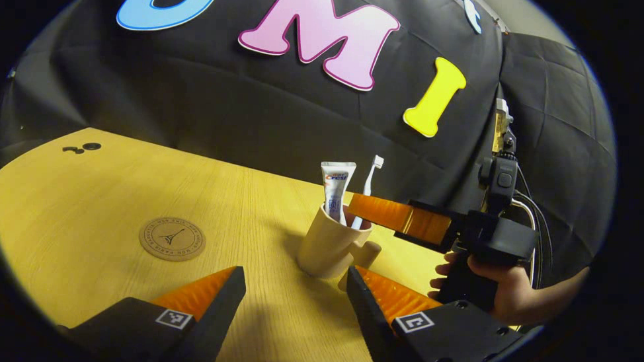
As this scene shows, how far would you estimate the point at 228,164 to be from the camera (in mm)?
508

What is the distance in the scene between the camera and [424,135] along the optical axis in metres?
0.624

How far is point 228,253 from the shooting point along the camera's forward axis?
0.789ft

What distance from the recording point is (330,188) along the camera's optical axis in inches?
10.65

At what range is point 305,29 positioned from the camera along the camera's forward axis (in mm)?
363

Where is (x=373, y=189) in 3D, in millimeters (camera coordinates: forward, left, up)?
(696, -173, -32)

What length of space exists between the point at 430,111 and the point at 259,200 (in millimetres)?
582

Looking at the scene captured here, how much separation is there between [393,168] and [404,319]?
0.634 metres

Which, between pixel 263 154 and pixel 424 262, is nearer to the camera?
pixel 424 262

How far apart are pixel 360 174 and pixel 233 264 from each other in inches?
19.45

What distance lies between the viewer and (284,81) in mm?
429

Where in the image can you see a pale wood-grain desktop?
(96, 212)

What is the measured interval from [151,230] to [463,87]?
36.96 inches

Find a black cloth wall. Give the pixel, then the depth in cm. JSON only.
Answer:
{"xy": [248, 113], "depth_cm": 45.0}

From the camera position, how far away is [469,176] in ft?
2.495

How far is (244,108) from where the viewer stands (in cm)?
44.1

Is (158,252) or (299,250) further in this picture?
(299,250)

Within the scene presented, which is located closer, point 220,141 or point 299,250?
point 299,250

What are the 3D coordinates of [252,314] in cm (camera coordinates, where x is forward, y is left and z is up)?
(16.4, 6.5, -15.3)
